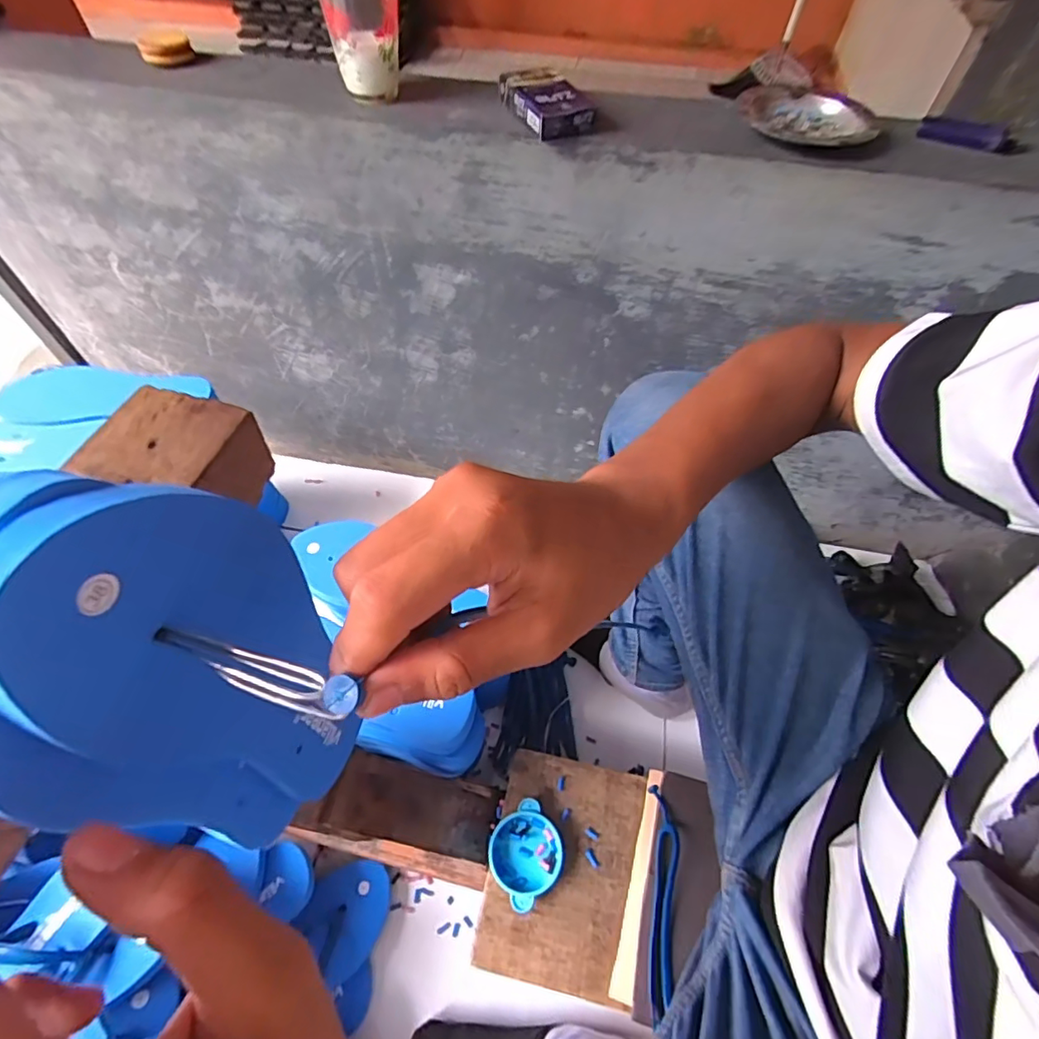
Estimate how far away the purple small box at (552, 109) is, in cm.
47.5
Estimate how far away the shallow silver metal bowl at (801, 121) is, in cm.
47.1
